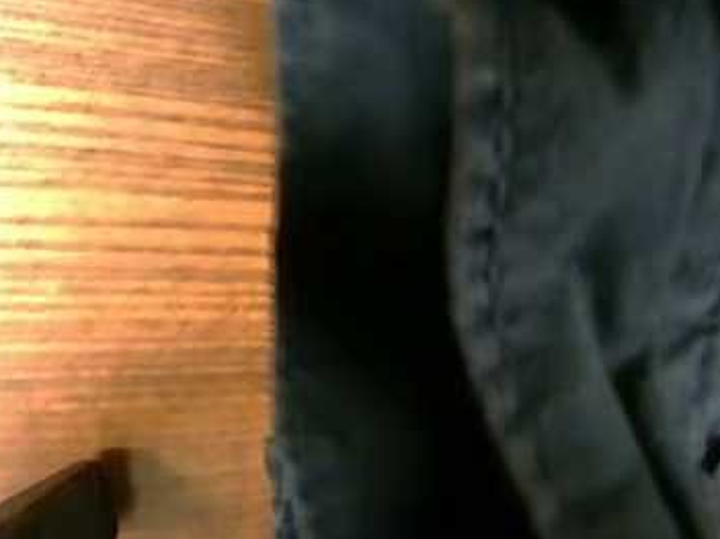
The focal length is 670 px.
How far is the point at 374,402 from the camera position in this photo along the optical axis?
4.53 inches

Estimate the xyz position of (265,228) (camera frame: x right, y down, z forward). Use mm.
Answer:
(-14, -6, 104)

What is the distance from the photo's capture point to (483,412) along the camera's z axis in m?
0.120

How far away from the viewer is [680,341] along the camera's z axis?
0.131 meters

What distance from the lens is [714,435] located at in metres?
0.139

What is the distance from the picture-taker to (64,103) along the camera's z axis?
94 mm

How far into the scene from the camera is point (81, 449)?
0.105 meters

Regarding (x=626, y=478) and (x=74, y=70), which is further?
(x=626, y=478)

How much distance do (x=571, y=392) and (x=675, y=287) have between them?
0.031m

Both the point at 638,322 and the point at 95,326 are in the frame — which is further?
the point at 638,322

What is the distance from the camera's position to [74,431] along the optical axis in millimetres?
105

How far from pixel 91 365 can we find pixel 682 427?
4.50 inches

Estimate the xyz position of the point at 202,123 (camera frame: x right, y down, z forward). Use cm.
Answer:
(-2.2, -2.1, 9.8)

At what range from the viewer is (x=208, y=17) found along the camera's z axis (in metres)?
0.095

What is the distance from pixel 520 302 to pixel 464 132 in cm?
3.2

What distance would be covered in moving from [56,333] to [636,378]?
0.342 ft

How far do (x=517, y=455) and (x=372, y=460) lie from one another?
28 millimetres

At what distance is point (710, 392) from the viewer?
13.7 centimetres

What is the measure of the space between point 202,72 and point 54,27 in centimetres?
1.9

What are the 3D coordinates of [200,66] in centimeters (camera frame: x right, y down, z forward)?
(-2.2, -2.9, 9.6)
